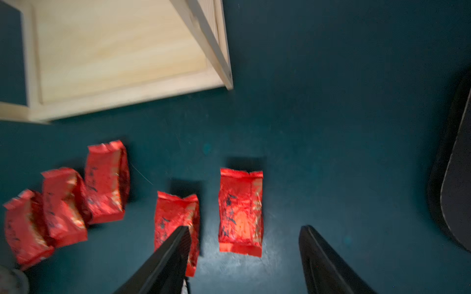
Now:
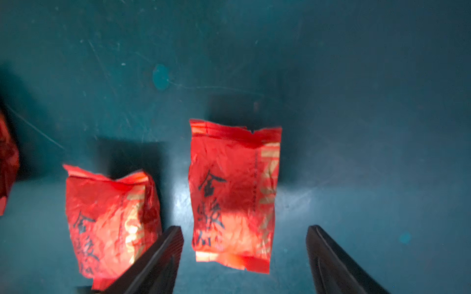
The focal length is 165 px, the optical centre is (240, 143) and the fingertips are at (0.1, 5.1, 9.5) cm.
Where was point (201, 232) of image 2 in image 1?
[223, 226]
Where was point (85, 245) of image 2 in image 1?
[162, 235]
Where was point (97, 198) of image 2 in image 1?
[171, 209]
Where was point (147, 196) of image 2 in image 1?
[195, 209]
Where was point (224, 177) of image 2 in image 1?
[236, 196]
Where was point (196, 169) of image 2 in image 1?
[222, 192]
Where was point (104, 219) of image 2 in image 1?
[174, 220]
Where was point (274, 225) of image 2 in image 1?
[262, 224]
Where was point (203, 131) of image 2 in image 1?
[226, 173]
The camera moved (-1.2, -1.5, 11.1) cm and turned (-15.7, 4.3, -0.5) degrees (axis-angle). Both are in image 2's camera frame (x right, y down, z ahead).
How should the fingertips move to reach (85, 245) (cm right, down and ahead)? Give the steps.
Same point in image 1: (162, 235)
Lens distortion: small
With the camera's turn undone = (162, 235) rotated by (15.7, -4.3, 0.5) degrees = (155, 184)
Parallax in x = 155 − 85 = 70 px
Pixels from centre = 155 − 240 = -85 px
Depth = (focal length × move right − pixels from centre × move ahead) ÷ parallax = (165 × (-1.2) − (-85) × 11.1) ÷ 70 = (-198 − (-943.5)) ÷ 70 = 745.5 ÷ 70 = 10.7 cm
Right of the camera ≈ -10.1 cm
Down from the camera ≈ 6.2 cm
Offset = (right, down, depth) − fingertips = (-10.1, 6.2, 10.7) − (0.1, 5.1, 9.5) = (-10.2, 1.1, 1.2) cm
Between the fingers? no
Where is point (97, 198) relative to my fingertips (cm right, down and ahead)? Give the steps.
Same point in image 1: (171, 209)
Lens distortion: small
With the camera's turn undone = (171, 209) rotated by (15.7, -4.3, 0.5) degrees = (161, 161)
Parallax in x = 161 − 97 = 64 px
Pixels from centre = 161 − 240 = -79 px
Depth = (focal length × move right − pixels from centre × move ahead) ÷ parallax = (165 × (-1.2) − (-79) × 11.1) ÷ 64 = (-198 − (-876.9)) ÷ 64 = 678.9 ÷ 64 = 10.6 cm
Right of the camera ≈ -9.3 cm
Down from the camera ≈ 3.3 cm
Offset = (right, down, depth) − fingertips = (-9.3, 3.3, 10.6) − (0.1, 5.1, 9.5) = (-9.4, -1.8, 1.1) cm
Between the fingers? no
